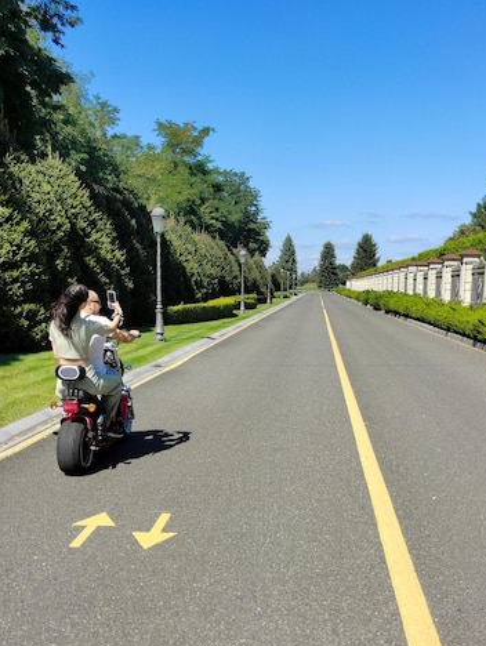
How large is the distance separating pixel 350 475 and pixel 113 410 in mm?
2524

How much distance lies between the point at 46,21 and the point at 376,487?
2301 centimetres

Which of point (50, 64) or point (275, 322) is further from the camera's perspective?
point (275, 322)

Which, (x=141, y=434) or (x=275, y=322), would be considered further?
(x=275, y=322)

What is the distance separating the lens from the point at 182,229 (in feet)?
134

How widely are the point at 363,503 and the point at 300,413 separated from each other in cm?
349

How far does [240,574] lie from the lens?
134 inches

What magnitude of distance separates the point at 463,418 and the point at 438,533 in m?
4.06

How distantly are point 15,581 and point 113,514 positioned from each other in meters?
1.09

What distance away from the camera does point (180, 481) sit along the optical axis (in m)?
5.17

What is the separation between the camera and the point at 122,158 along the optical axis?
63.5m

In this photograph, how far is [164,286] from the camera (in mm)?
32807

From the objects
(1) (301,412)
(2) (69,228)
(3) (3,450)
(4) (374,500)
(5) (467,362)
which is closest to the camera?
(4) (374,500)

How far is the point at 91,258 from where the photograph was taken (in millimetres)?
19217

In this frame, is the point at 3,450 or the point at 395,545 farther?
the point at 3,450

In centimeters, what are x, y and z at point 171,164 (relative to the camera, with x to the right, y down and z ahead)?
(-848, -1888, 6861)

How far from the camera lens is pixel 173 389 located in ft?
33.2

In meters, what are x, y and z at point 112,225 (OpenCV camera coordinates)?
(-5.11, -3.81, 22.48)

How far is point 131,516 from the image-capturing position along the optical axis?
171 inches

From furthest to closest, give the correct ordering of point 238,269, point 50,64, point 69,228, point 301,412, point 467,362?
point 238,269 > point 50,64 > point 69,228 > point 467,362 > point 301,412

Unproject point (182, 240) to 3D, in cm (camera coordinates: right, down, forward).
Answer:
(-409, -559, 3899)

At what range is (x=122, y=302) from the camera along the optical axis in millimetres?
22540

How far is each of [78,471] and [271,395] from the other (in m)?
4.58
